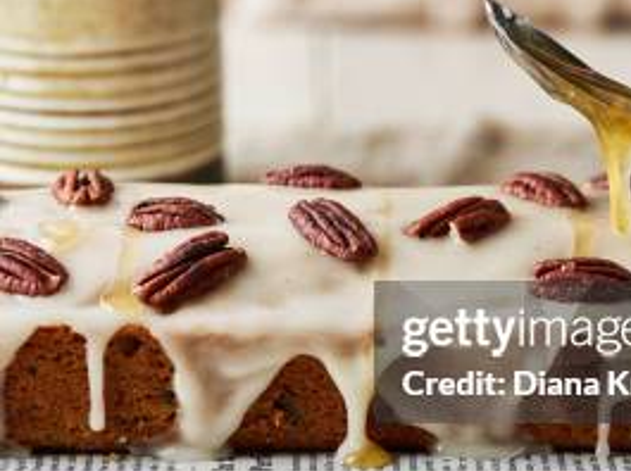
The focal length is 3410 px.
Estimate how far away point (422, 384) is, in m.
0.890
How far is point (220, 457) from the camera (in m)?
0.896
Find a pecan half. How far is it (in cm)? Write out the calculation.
Position in the image: (189, 272)
Opposite edges: (139, 298), (236, 246)
Size in pixels = sqrt((236 - 139)**2 + (298 - 246)**2) = 110 px
Real size ~ 2.9 cm
Distance = focal length * real size / size in pixels = 3410 * 2.9 / 110 = 89.9 cm
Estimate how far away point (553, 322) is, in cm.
89.0
